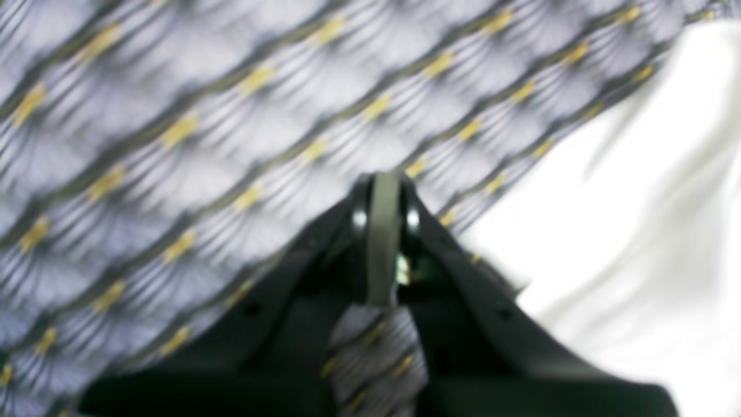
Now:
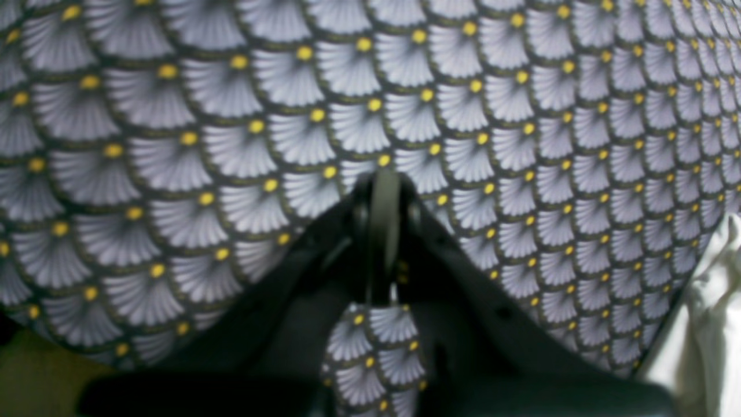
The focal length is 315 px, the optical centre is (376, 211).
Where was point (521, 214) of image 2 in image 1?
[223, 195]
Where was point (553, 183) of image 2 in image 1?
[259, 118]
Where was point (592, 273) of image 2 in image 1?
hidden
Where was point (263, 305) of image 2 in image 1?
on the gripper
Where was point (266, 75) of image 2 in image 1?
out of view
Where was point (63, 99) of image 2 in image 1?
out of view
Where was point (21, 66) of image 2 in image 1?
out of view
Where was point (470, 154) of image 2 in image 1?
[34, 134]
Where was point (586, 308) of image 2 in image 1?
hidden
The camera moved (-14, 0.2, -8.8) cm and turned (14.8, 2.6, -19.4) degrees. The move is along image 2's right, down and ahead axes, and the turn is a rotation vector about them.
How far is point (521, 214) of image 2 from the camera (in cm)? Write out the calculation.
Same point in image 1: (223, 195)
Lens distortion: small
Corrected for the turn = (223, 195) rotated by (-14.8, -2.6, 19.4) degrees = (206, 222)
Disparity in x = 206 − 521 = -315 px
Pixels from centre = 206 − 376 = -170 px
Depth = (focal length × move right − pixels from centre × move ahead) ÷ disparity = (315 × (-14) − (-170) × (-8.8)) ÷ (-315) = (-4410 − 1496) ÷ (-315) = -5906 ÷ (-315) = 18.7 cm
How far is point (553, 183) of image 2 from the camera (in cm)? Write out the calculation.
Same point in image 1: (259, 118)
Lens distortion: small
Corrected for the turn = (259, 118) rotated by (-14.8, -2.6, 19.4) degrees = (273, 166)
Disparity in x = 273 − 553 = -280 px
Pixels from centre = 273 − 376 = -103 px
Depth = (focal length × move right − pixels from centre × move ahead) ÷ disparity = (315 × (-14) − (-103) × (-8.8)) ÷ (-280) = (-4410 − 906.4) ÷ (-280) = -5316.4 ÷ (-280) = 19.0 cm
